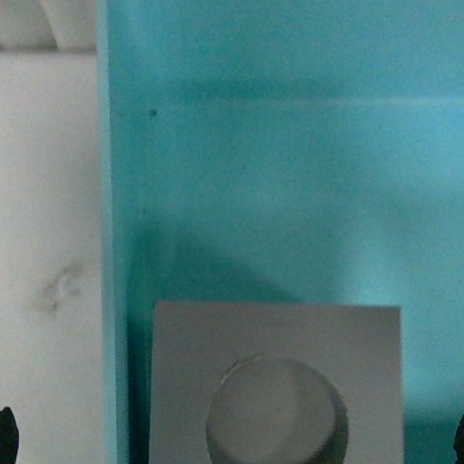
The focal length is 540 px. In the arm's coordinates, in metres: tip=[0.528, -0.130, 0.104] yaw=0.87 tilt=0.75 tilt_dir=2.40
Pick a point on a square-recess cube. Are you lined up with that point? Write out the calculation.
Square-recess cube: at (276, 444)
Going straight down, the gripper lands at: (186, 421)
Offset right in the image ≈ 0.033 m
Offset up in the image ≈ -0.007 m
Image right, in the arm's axes = (cos(yaw), sin(yaw)) = (cos(0.87), sin(0.87)) = (0.645, 0.764)
Image up, in the arm's axes = (-sin(yaw), cos(yaw)) = (-0.764, 0.645)
Move = offset right * image right + offset up * image up = 0.033 * (0.645, 0.764) + (-0.007) * (-0.764, 0.645) = (0.027, 0.021) m
Target = tip + move = (0.528, -0.130) + (0.027, 0.021) = (0.555, -0.109) m
Distance to move = sqrt(0.027^2 + 0.021^2) = 0.034 m
Lined up (within 0.02 m)? 0.034 >= 0.02, so no
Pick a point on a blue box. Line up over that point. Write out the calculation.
Blue box: at (325, 138)
Going straight down, the gripper lands at: (186, 421)
Offset right in the image ≈ 0.076 m
Offset up in the image ≈ 0.146 m
Image right, in the arm's axes = (cos(yaw), sin(yaw)) = (cos(0.87), sin(0.87)) = (0.645, 0.764)
Image up, in the arm's axes = (-sin(yaw), cos(yaw)) = (-0.764, 0.645)
Move = offset right * image right + offset up * image up = 0.076 * (0.645, 0.764) + 0.146 * (-0.764, 0.645) = (-0.063, 0.152) m
Target = tip + move = (0.528, -0.130) + (-0.063, 0.152) = (0.465, 0.022) m
Distance to move = sqrt((-0.063)^2 + 0.152^2) = 0.165 m
Already lined up (within 0.02 m)? 0.165 >= 0.02, so no
